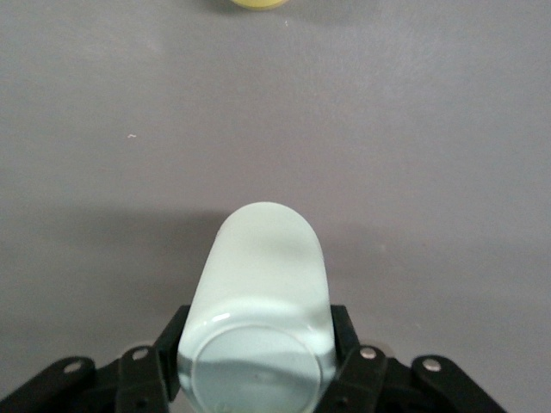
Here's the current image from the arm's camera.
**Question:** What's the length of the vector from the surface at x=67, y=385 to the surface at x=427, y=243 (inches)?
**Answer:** Approx. 10.9 inches

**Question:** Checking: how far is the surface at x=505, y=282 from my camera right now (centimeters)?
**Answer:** Approx. 30.2 centimeters

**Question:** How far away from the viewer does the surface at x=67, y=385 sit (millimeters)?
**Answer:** Approx. 98 millimeters

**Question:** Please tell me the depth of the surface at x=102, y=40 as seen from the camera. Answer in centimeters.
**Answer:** Approx. 26.1 centimeters

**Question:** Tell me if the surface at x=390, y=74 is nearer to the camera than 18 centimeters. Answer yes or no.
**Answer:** No

